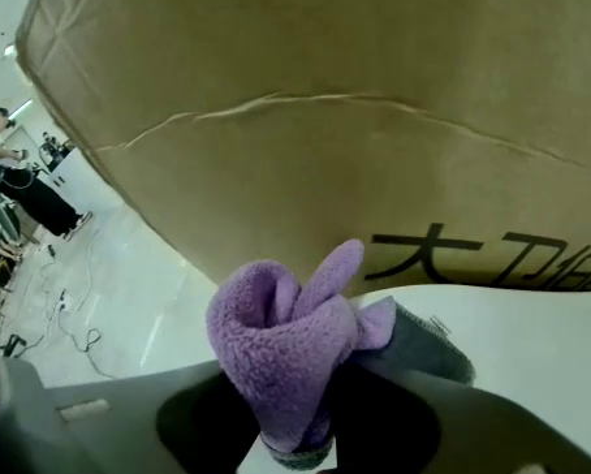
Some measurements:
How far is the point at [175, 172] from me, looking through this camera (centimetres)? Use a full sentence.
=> Along the camera's viewing axis, the point at [175, 172] is 12.0 cm out.
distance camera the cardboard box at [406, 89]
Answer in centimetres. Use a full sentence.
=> Looking through the camera, the cardboard box at [406, 89] is about 5.7 cm away.
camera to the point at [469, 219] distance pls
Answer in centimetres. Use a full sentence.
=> The distance between the lens and the point at [469, 219] is 9.1 cm.
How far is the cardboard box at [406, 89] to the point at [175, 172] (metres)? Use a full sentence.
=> Measured in 3D, the distance from the cardboard box at [406, 89] to the point at [175, 172] is 0.137 m.
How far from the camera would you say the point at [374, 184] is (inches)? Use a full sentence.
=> In camera coordinates, the point at [374, 184] has a depth of 3.7 in.
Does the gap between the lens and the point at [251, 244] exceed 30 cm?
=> no
